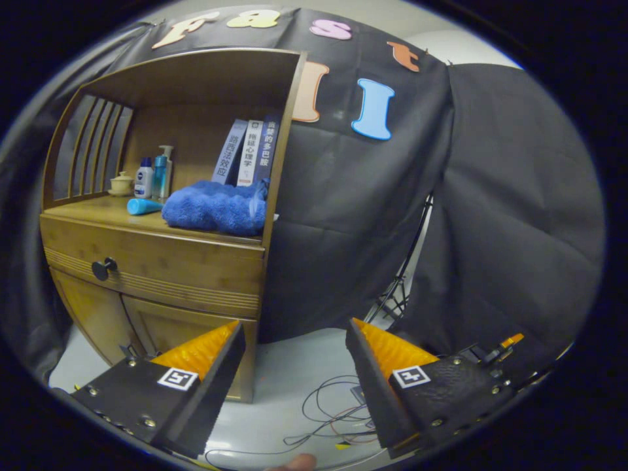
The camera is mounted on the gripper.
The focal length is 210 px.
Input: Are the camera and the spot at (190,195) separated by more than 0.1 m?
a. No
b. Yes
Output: b. Yes
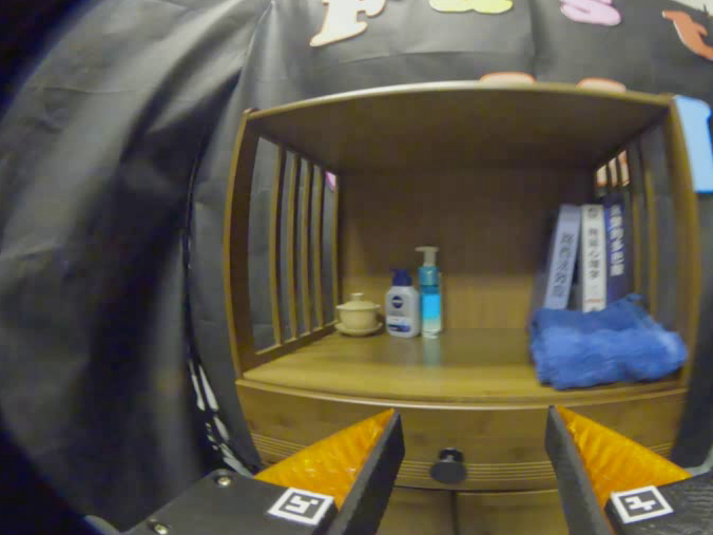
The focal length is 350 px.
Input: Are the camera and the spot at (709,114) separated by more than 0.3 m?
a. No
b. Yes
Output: b. Yes
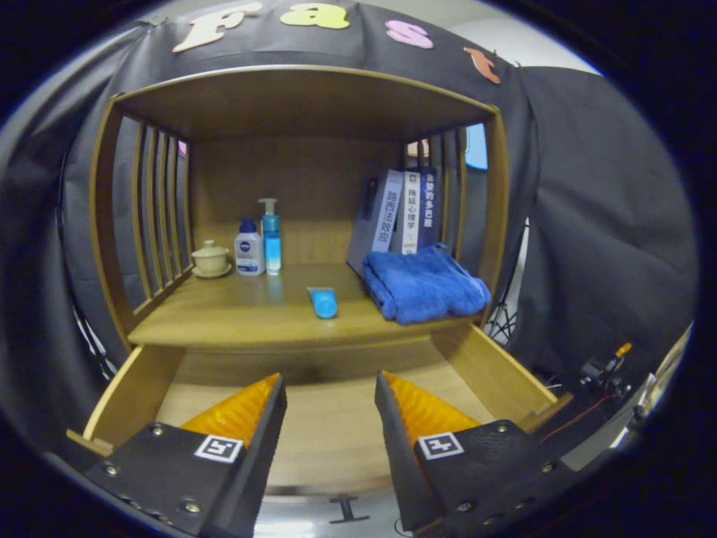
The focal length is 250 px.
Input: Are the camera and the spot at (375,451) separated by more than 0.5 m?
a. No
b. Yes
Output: a. No
